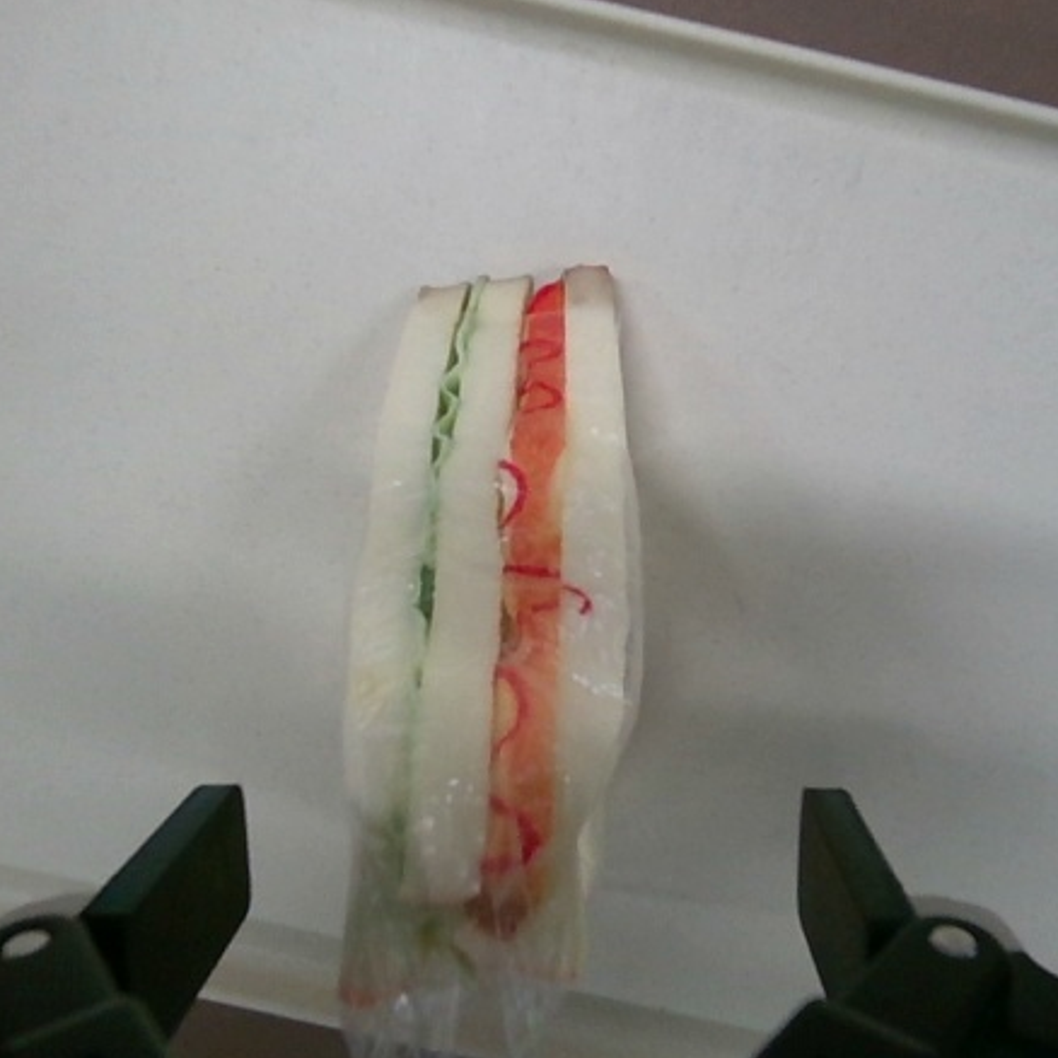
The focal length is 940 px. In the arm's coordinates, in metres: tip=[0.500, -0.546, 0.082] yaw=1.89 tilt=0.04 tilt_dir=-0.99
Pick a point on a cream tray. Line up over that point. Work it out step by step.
Cream tray: at (984, 392)
Going straight down, the gripper lands at: (531, 800)
Error right in the picture ≈ 0.102 m
Error up in the picture ≈ 0.064 m
Picture right, in the arm's axes = (cos(yaw), sin(yaw)) = (cos(1.89), sin(1.89)) = (-0.314, 0.949)
Picture up, in the arm's axes = (-sin(yaw), cos(yaw)) = (-0.949, -0.314)
Move = error right × picture right + error up × picture up = 0.102 × (-0.314, 0.949) + 0.064 × (-0.949, -0.314) = (-0.093, 0.077) m
Goal = tip + move = (0.500, -0.546) + (-0.093, 0.077) = (0.407, -0.469) m
Distance to move = √((-0.093)² + 0.077²) = 0.121 m
Lined up before the move (within 0.02 m)? 0.121 ≥ 0.02, so no
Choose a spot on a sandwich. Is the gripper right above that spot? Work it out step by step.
Sandwich: at (496, 634)
Going straight down, the gripper lands at: (531, 800)
Error right in the picture ≈ -0.006 m
Error up in the picture ≈ 0.028 m
Picture right, in the arm's axes = (cos(yaw), sin(yaw)) = (cos(1.89), sin(1.89)) = (-0.314, 0.949)
Picture up, in the arm's axes = (-sin(yaw), cos(yaw)) = (-0.949, -0.314)
Move = error right × picture right + error up × picture up = -0.006 × (-0.314, 0.949) + 0.028 × (-0.949, -0.314) = (-0.025, -0.014) m
Goal = tip + move = (0.500, -0.546) + (-0.025, -0.014) = (0.475, -0.560) m
Distance to move = √((-0.025)² + (-0.014)²) = 0.029 m
Lined up (within 0.02 m)? 0.029 ≥ 0.02, so no
